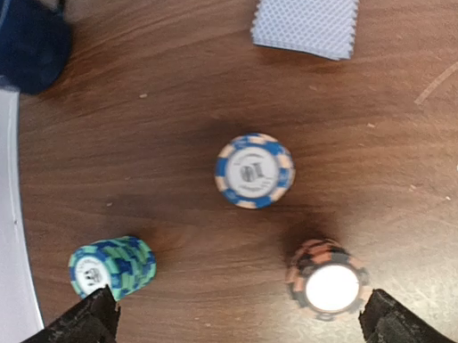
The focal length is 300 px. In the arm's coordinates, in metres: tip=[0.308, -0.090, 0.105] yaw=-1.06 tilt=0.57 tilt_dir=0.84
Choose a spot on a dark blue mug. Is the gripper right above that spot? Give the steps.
Dark blue mug: at (11, 42)
Where the gripper would land: (268, 253)
Gap right in the picture ≈ -0.173 m
Gap up in the picture ≈ 0.141 m
Picture right, in the arm's axes = (cos(yaw), sin(yaw)) = (cos(-1.06), sin(-1.06)) = (0.489, -0.872)
Picture up, in the arm's axes = (-sin(yaw), cos(yaw)) = (0.872, 0.489)
Move = gap right × picture right + gap up × picture up = -0.173 × (0.489, -0.872) + 0.141 × (0.872, 0.489) = (0.038, 0.220) m
New position = tip + move = (0.308, -0.090) + (0.038, 0.220) = (0.346, 0.130) m
Length of the move = √(0.038² + 0.220²) = 0.223 m
Lined up (within 0.02 m)? 0.223 ≥ 0.02, so no
